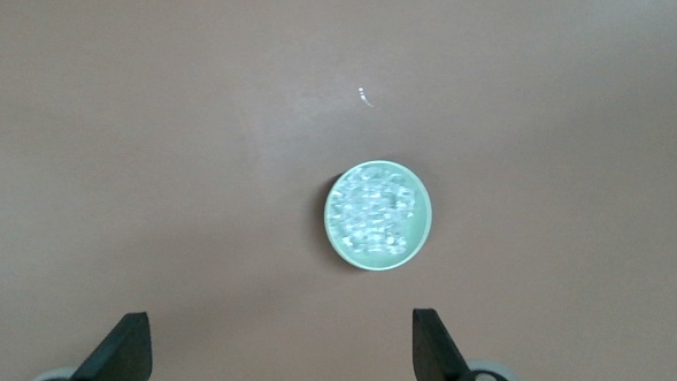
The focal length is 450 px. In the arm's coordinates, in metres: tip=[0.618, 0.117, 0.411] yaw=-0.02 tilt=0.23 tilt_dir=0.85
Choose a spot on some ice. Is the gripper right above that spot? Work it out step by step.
Ice: at (375, 213)
Spot straight below the gripper: (253, 220)
Error right in the image ≈ 0.153 m
Error up in the image ≈ 0.008 m
Image right, in the arm's axes = (cos(yaw), sin(yaw)) = (cos(-0.02), sin(-0.02)) = (1.000, -0.020)
Image up, in the arm's axes = (-sin(yaw), cos(yaw)) = (0.020, 1.000)
Move = error right · image right + error up · image up = 0.153 · (1.000, -0.020) + 0.008 · (0.020, 1.000) = (0.153, 0.005) m
Goal = tip + move = (0.618, 0.117) + (0.153, 0.005) = (0.771, 0.122) m
Length of the move = √(0.153² + 0.005²) = 0.153 m
Lined up (within 0.02 m)? 0.153 ≥ 0.02, so no
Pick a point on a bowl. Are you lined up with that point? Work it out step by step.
Bowl: at (417, 229)
Spot straight below the gripper: (253, 220)
Error right in the image ≈ 0.205 m
Error up in the image ≈ -0.013 m
Image right, in the arm's axes = (cos(yaw), sin(yaw)) = (cos(-0.02), sin(-0.02)) = (1.000, -0.020)
Image up, in the arm's axes = (-sin(yaw), cos(yaw)) = (0.020, 1.000)
Move = error right · image right + error up · image up = 0.205 · (1.000, -0.020) + (-0.013) · (0.020, 1.000) = (0.205, -0.017) m
Goal = tip + move = (0.618, 0.117) + (0.205, -0.017) = (0.823, 0.100) m
Length of the move = √(0.205² + (-0.017)²) = 0.206 m
Lined up (within 0.02 m)? 0.206 ≥ 0.02, so no
